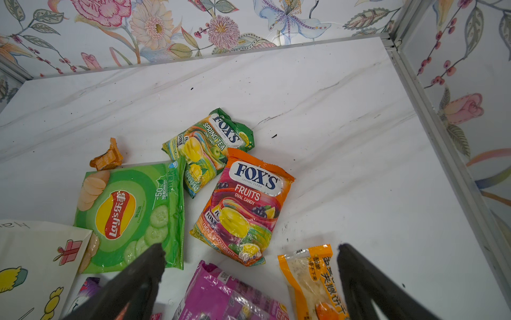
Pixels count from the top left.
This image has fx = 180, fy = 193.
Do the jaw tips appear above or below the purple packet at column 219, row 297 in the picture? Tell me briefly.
The jaw tips appear above the purple packet at column 219, row 297 in the picture.

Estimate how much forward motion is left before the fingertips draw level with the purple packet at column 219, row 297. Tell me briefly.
Roughly 0.054 m.

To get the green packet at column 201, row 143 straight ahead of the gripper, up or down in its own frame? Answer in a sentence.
Move the gripper down.

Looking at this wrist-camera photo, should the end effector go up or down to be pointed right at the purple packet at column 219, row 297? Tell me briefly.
Direction: down.

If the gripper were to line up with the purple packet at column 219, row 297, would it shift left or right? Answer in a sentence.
I'm going with left.

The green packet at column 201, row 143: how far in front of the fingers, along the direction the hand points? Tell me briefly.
0.257 m from the fingertips.

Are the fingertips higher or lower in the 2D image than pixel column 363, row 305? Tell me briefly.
In the 2D image, the fingertips appear higher than pixel column 363, row 305.

